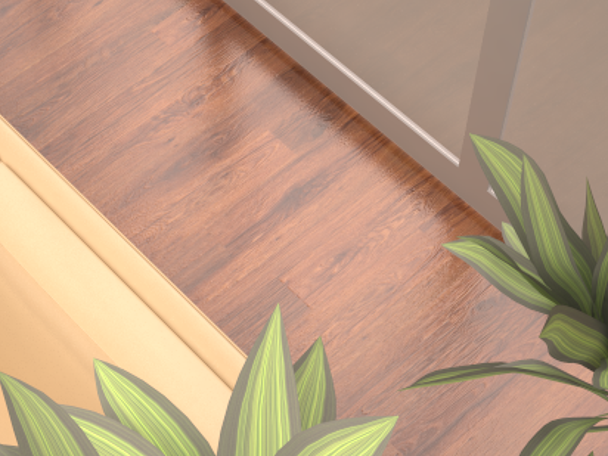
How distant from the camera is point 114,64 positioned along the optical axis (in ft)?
12.3

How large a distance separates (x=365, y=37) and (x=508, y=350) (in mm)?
860

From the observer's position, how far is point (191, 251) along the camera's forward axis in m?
3.39

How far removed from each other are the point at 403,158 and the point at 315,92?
0.33 metres

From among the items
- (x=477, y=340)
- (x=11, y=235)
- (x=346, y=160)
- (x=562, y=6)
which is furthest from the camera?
(x=346, y=160)

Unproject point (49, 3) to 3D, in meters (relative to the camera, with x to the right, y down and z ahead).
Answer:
(-0.74, -0.64, 3.89)

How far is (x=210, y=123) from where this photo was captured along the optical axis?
3.64m

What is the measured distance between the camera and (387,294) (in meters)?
3.32

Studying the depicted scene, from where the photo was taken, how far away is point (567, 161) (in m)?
3.05

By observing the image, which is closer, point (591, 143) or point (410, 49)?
point (591, 143)

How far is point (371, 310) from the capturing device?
329 cm

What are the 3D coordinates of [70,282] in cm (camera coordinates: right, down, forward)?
(-42, 10, 234)

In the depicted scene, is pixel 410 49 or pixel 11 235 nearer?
pixel 11 235

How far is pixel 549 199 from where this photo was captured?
5.40ft

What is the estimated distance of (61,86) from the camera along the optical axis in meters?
3.71

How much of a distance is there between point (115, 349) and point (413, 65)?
134cm

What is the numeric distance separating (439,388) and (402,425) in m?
0.14

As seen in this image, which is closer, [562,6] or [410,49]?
[562,6]

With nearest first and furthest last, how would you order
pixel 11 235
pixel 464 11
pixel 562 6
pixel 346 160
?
pixel 11 235, pixel 562 6, pixel 464 11, pixel 346 160

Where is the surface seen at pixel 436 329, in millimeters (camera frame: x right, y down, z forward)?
(325, 252, 3263)

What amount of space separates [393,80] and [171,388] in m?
1.43

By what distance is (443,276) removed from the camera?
3.35 m

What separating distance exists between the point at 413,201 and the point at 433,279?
0.80 ft
